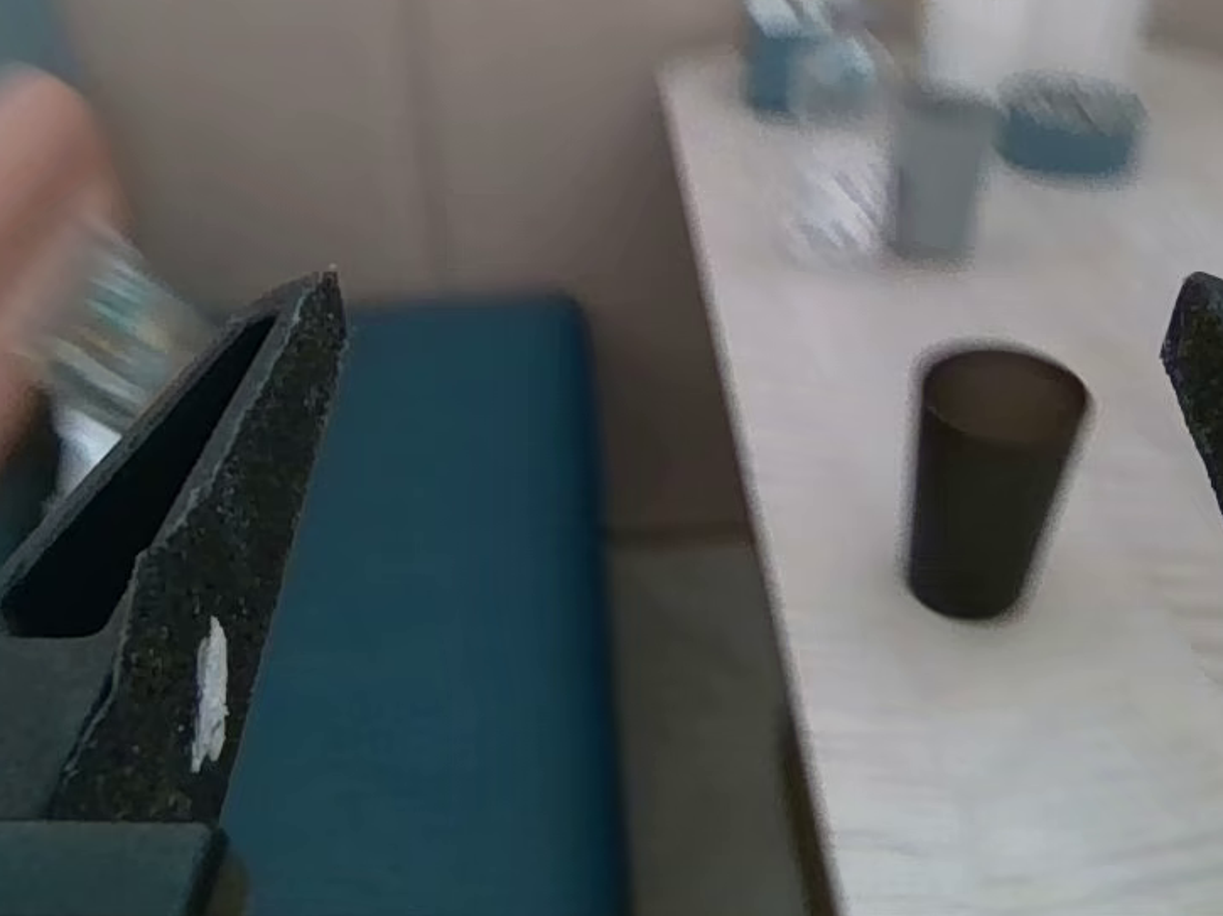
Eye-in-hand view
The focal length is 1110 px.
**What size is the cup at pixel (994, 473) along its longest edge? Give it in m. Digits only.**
0.124

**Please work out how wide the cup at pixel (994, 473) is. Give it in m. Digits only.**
0.062

